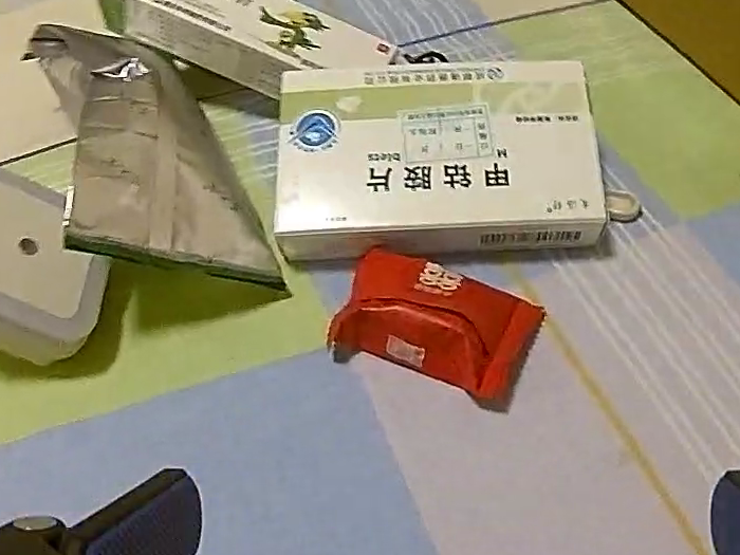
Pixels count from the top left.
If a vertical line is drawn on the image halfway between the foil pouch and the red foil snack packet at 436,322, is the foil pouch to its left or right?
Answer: left
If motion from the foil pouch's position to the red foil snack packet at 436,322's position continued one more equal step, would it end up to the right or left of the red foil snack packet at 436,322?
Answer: right
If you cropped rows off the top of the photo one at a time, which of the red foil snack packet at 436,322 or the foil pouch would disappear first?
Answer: the foil pouch
